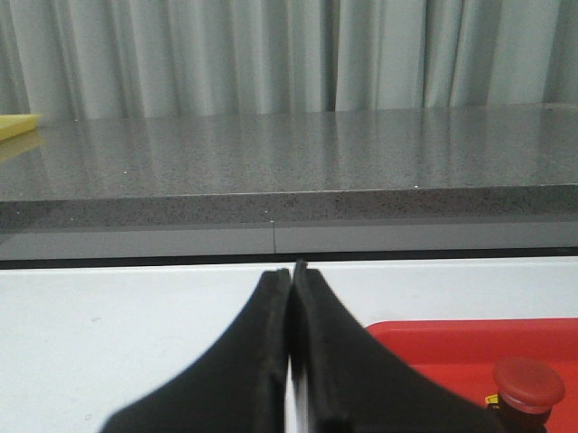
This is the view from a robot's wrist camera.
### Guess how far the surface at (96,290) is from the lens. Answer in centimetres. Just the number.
52.9

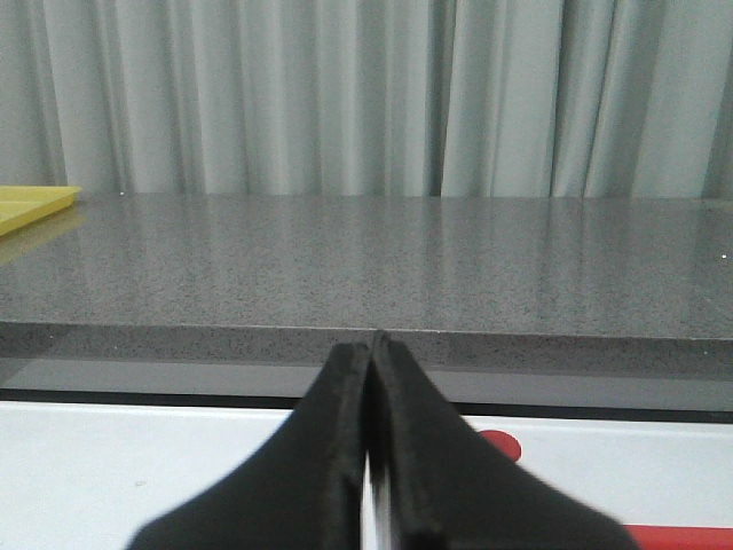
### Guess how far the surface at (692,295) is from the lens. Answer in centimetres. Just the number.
63.4

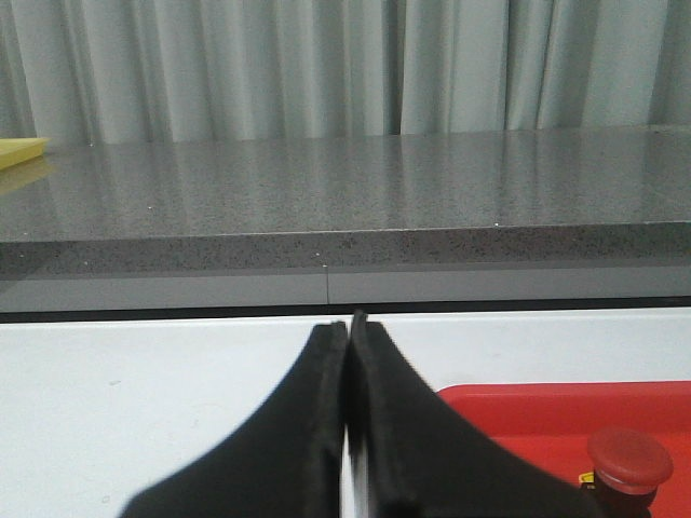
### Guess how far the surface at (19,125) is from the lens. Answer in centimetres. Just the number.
116.5

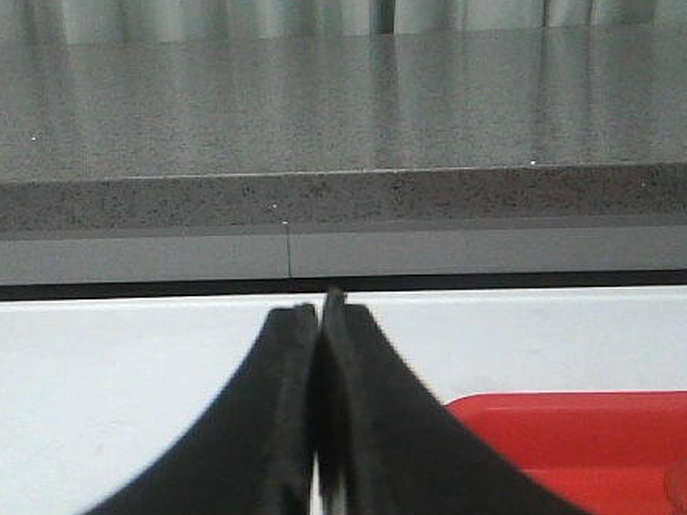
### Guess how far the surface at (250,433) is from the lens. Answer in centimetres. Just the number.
8.2

